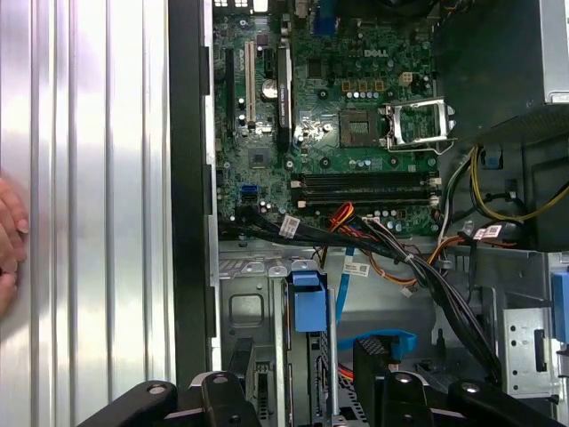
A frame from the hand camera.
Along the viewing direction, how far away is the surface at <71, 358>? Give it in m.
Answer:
0.375 m
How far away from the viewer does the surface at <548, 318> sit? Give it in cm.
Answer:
23.9 cm
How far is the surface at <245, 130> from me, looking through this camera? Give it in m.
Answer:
0.375 m
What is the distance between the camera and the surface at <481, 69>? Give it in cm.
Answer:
31.9 cm
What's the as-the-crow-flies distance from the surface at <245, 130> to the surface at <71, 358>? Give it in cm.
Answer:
30.7 cm
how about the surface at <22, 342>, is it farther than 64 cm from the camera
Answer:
No
